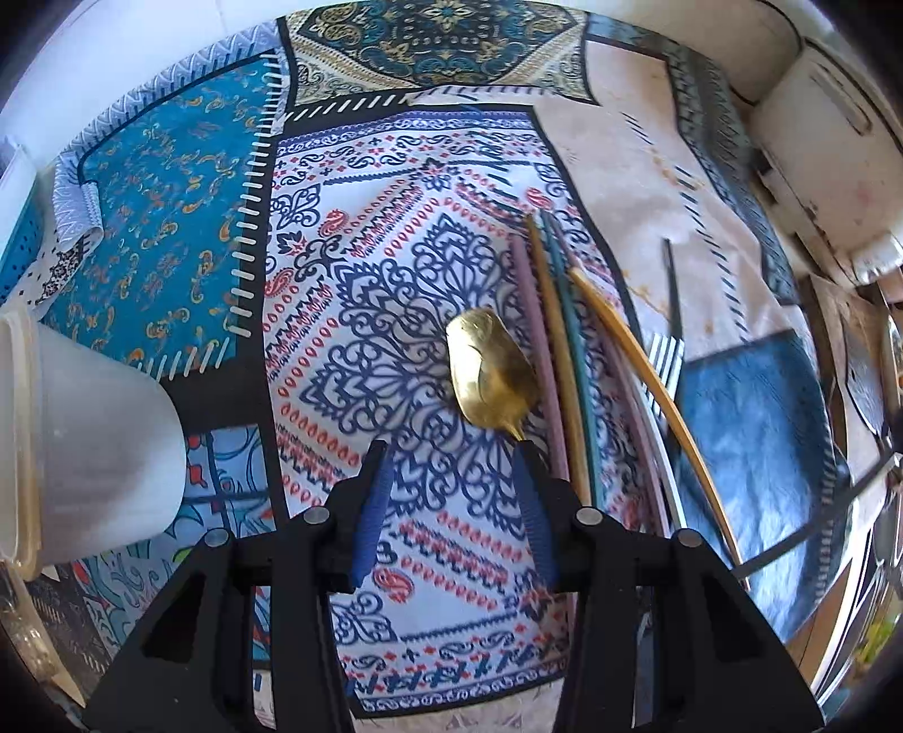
With the camera held level facing south, which way from centre lies the patterned cloth located at <183, 278>, east or west?
=> east
Does the part of the patterned cloth located at <183, 278> fall inside the right half of the frame?
=> no
